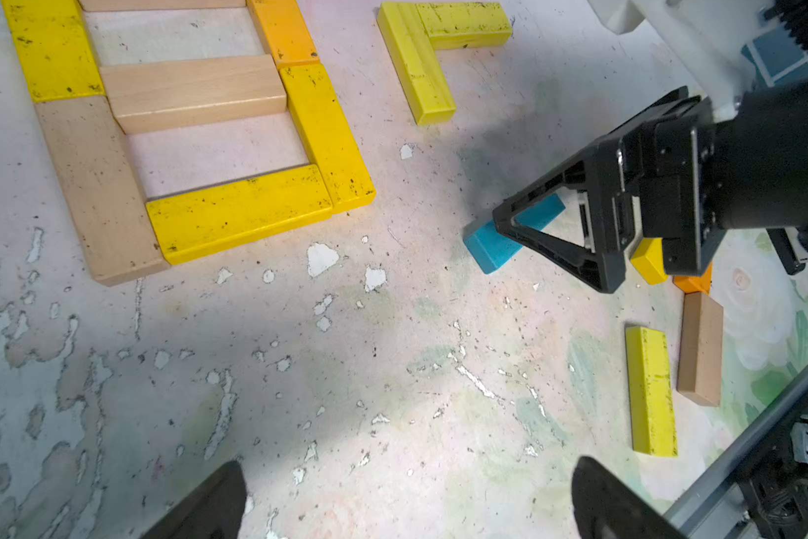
[INFO] lateral correction for the teal block at pixel (493, 251): Right
[INFO] the teal block at pixel (493, 251) depth value: 22 centimeters
